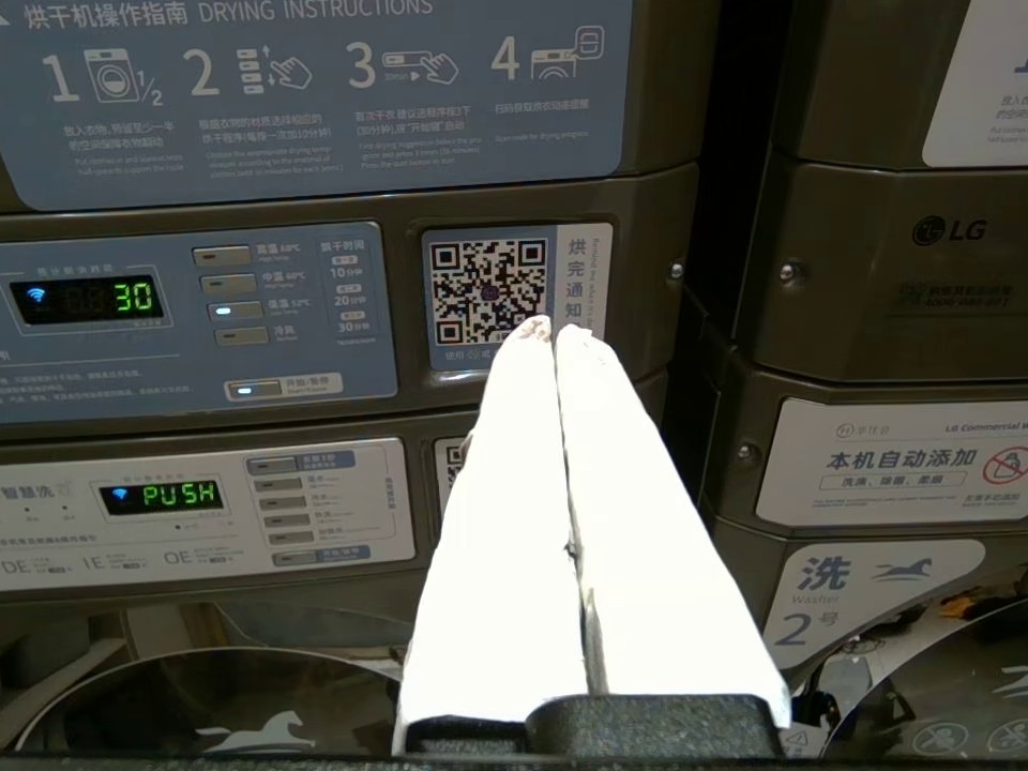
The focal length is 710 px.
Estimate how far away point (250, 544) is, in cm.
45.9
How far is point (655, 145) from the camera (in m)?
0.35
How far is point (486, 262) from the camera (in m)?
0.37
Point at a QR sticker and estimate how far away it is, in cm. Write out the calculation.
Position in the image: (485, 271)
Edges: (432, 294), (547, 289)
Apparent size = sqrt((547 - 432)^2 + (294 - 289)^2) = 115 px
True size: about 6.2 cm
Depth = focal length * true size / apparent size = 710 * 6.2 / 115 = 38.3 cm
